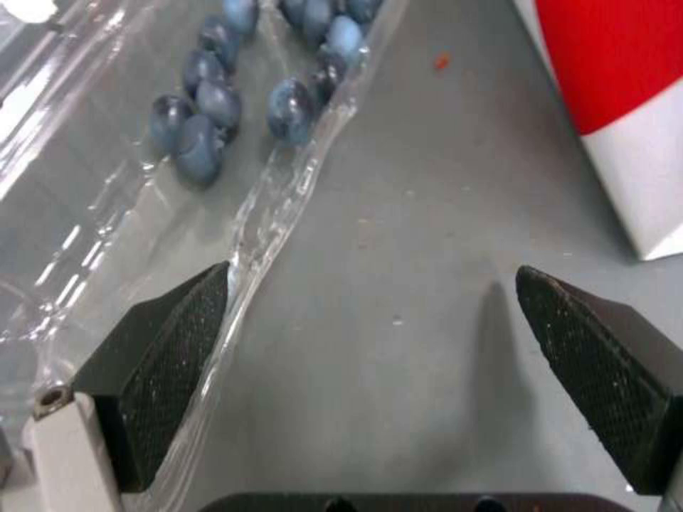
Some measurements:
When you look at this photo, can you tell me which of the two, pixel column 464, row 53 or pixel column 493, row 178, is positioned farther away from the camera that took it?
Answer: Pixel column 464, row 53 is more distant.
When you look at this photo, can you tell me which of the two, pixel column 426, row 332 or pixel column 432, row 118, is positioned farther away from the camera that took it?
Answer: Pixel column 432, row 118 is more distant.
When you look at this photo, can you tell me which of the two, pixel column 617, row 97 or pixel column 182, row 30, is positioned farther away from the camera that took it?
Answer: Pixel column 182, row 30 is more distant.
